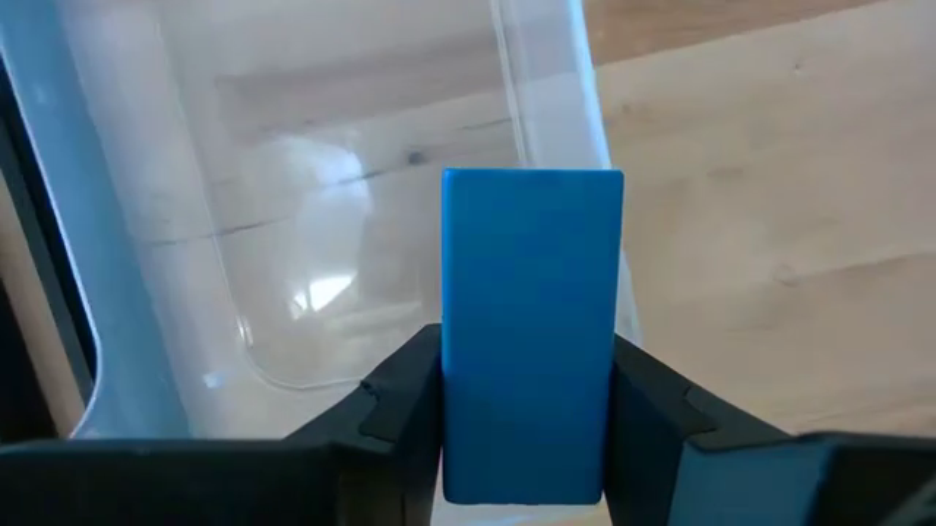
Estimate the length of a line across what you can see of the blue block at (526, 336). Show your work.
True size ~ 2.9 cm
Edges: (443, 336), (613, 336)
Size in the image = 613 - 443 = 170 px
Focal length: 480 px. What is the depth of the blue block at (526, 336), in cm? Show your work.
Depth = focal length * true size / size in the image = 480 * 2.9 / 170 = 8.2 cm
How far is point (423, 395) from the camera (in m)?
0.074
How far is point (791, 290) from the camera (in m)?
0.172
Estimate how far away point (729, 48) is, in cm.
16.1
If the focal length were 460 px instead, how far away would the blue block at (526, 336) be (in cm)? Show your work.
Depth = focal length * true size / size in the image = 460 * 2.9 / 170 = 7.8 cm
